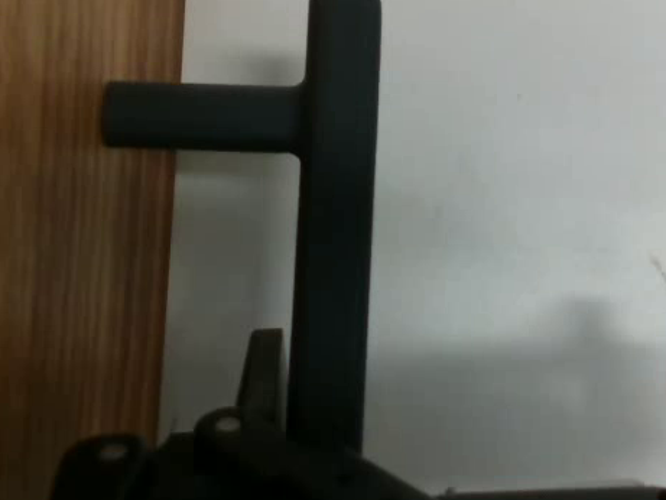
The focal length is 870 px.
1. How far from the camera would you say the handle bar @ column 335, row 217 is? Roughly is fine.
~16 centimeters.
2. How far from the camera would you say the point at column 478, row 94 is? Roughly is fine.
~22 centimeters.
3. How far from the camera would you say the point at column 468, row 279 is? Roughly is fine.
~22 centimeters.
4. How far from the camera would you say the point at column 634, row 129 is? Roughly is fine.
~22 centimeters.
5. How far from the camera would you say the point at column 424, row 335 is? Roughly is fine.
~22 centimeters.
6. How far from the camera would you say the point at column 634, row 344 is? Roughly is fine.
~22 centimeters.
